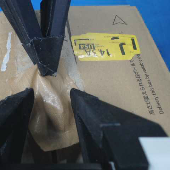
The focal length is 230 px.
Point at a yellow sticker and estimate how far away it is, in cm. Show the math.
Position in the image: (104, 46)
Edge pixels: (72, 46), (139, 46)
Span in pixels = 139 - 72 = 67 px
Actual span: about 6.3 cm
Depth = focal length * actual span / span in pixels = 230 * 6.3 / 67 = 21.6 cm
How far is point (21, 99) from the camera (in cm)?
12.9
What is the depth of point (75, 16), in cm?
21.6
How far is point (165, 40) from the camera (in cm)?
37.1
